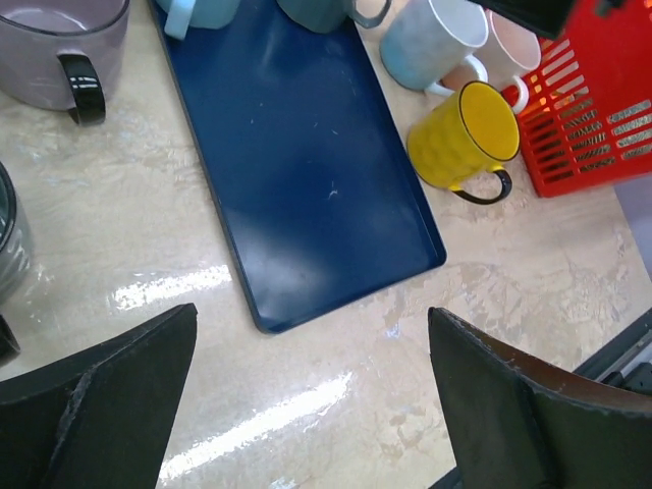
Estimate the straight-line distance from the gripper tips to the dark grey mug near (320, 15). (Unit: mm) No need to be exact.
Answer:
359 mm
